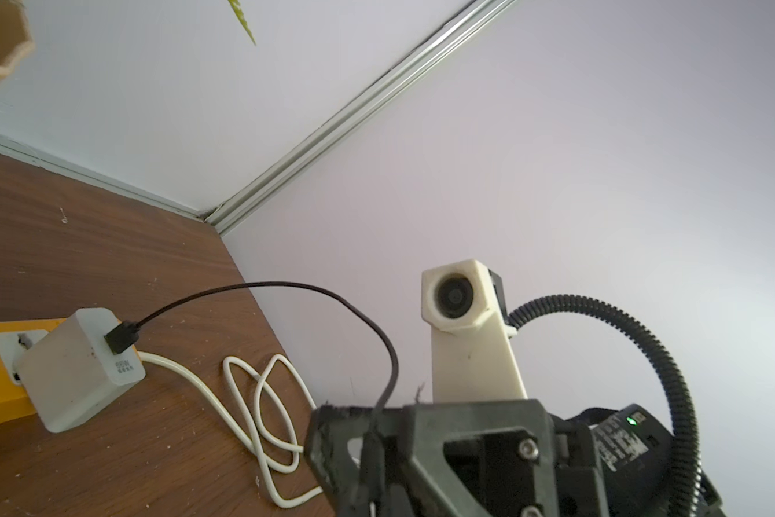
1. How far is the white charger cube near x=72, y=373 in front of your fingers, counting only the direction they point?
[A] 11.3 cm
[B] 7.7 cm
A
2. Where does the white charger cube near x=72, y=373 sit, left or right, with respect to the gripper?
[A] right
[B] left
B
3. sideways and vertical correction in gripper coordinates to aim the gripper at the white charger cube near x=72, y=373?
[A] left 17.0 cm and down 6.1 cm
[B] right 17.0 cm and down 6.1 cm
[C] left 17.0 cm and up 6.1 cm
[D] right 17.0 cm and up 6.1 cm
A
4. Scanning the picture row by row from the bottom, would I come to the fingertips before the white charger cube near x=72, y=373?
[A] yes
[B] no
A
